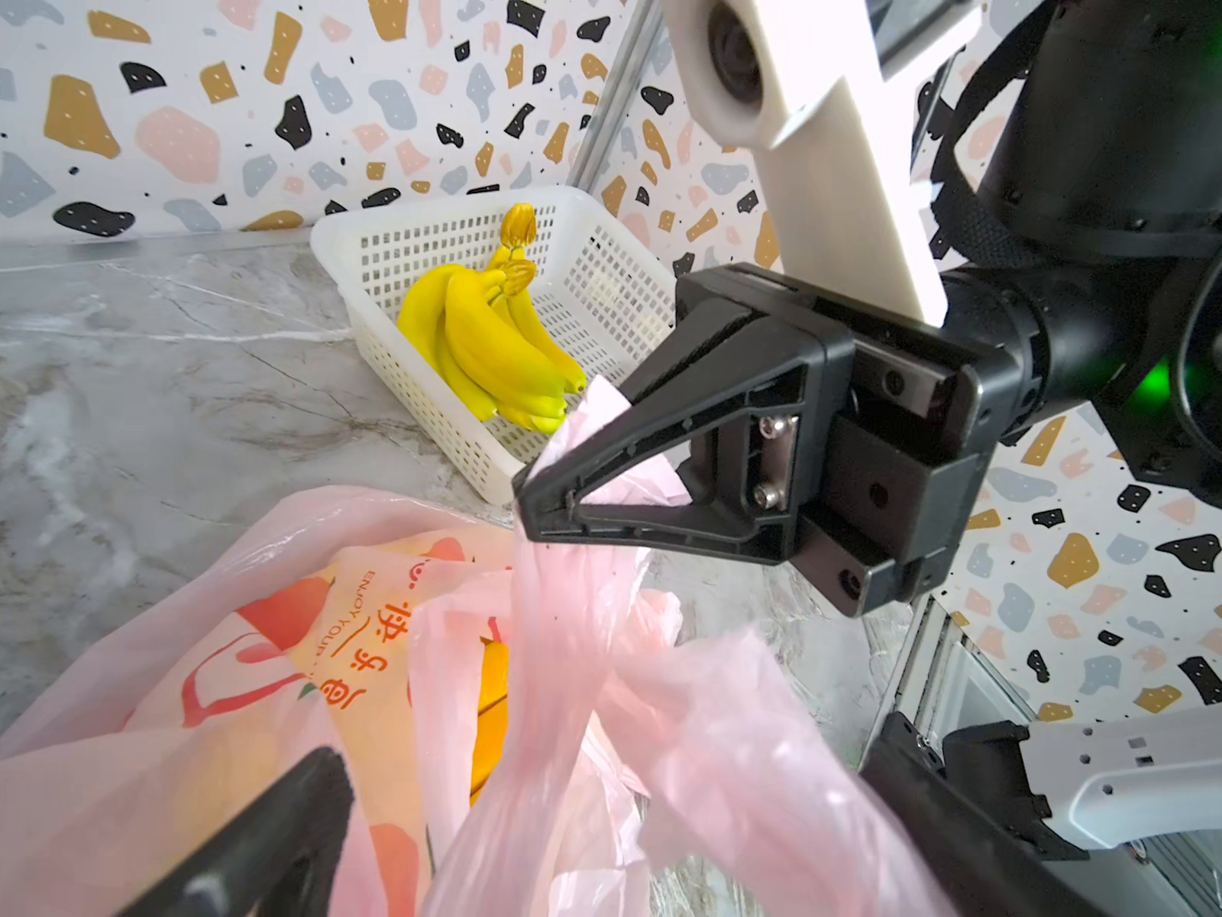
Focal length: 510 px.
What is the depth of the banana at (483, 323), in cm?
41.3
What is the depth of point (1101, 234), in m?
0.14
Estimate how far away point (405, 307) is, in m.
0.45
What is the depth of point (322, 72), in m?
0.45
